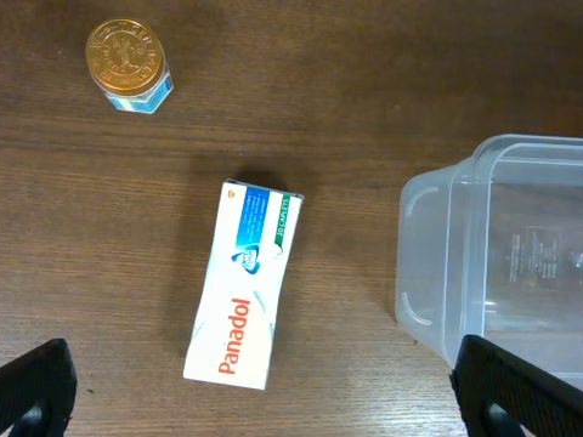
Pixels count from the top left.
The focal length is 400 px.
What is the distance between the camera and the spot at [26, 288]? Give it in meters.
0.236 m.

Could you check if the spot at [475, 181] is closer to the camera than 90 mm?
No.

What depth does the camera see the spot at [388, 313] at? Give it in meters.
0.285 m.

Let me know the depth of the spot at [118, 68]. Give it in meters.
0.201 m.

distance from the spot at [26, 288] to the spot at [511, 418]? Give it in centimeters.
26.2 cm.

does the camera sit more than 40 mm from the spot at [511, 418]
Yes.

